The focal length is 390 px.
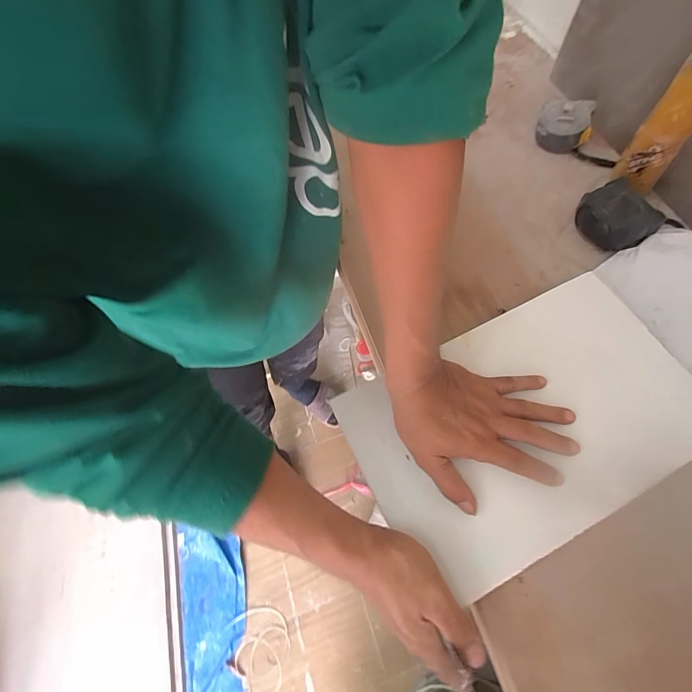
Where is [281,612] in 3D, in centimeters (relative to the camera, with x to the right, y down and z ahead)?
(-15.5, 68.2, 101.9)

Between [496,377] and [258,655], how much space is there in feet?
3.273

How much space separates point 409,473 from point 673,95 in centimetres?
48.8

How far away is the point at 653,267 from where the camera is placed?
1.350 ft

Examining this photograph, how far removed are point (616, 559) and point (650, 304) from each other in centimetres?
27.3

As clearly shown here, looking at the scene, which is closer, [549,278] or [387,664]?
[549,278]

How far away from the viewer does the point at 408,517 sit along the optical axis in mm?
346

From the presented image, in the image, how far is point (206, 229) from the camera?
32.3 centimetres

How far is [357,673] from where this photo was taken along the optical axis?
3.055 ft

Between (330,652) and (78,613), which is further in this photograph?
(78,613)

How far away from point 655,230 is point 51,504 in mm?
1487

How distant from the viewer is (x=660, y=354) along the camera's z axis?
0.369 m

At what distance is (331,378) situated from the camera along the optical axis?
1249 millimetres

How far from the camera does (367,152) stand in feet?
0.822

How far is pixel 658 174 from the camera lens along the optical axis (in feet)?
1.438

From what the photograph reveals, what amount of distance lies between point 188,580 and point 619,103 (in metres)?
1.351

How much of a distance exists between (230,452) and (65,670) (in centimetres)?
116.2

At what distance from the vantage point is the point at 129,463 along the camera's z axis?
24.8cm

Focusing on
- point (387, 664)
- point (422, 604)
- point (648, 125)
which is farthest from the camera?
point (387, 664)

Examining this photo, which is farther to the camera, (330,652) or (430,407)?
(330,652)

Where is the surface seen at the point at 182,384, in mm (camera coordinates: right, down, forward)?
(-111, 27, 285)

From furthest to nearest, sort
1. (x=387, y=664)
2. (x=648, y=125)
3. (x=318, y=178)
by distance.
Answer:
(x=387, y=664)
(x=648, y=125)
(x=318, y=178)

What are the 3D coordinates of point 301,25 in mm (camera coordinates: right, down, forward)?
(-21, -164, 201)
